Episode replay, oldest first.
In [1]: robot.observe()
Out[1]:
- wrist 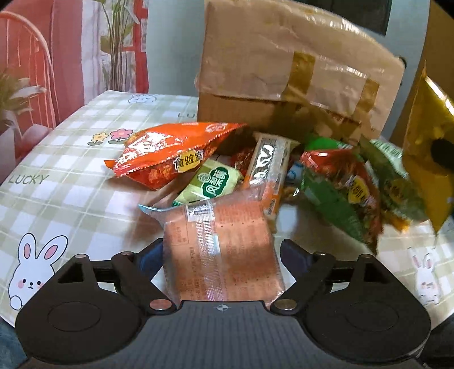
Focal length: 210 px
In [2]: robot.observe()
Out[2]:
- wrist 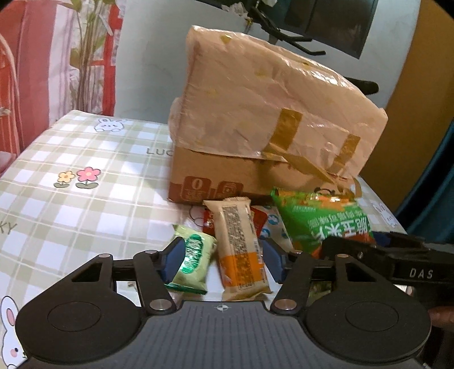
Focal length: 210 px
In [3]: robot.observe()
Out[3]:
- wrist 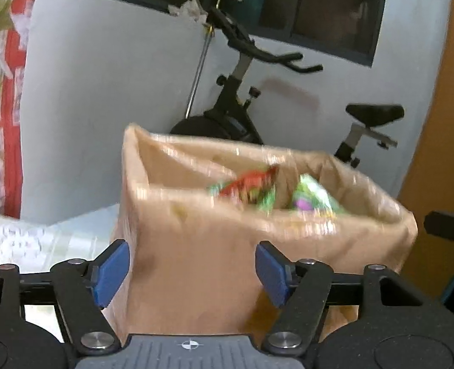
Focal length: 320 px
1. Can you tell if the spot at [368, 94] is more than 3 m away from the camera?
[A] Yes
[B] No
B
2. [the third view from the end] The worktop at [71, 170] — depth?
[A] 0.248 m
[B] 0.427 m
A
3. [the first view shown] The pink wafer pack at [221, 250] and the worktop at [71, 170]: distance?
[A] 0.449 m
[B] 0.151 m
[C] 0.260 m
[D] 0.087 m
C
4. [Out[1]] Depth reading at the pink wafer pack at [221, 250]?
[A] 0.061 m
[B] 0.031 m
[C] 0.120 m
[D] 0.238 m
C
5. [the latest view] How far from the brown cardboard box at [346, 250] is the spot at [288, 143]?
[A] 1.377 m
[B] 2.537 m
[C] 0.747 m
A
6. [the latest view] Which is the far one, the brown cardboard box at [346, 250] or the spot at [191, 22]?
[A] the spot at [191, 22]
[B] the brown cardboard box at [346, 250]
A
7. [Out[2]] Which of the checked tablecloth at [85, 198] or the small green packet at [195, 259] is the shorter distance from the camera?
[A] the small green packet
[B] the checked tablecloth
A
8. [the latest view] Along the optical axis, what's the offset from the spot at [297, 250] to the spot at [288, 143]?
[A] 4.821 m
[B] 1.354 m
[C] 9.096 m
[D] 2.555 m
B
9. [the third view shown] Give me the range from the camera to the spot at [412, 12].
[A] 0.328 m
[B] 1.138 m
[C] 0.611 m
B
